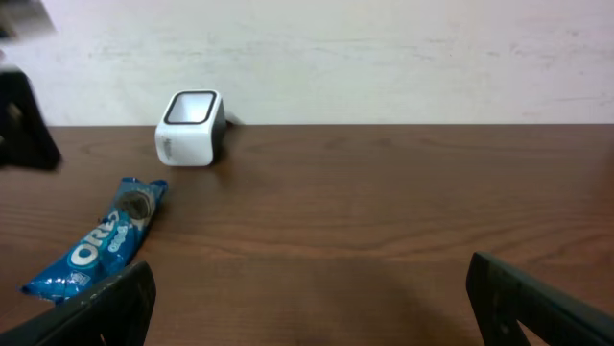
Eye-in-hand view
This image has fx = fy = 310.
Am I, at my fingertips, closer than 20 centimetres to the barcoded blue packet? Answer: no
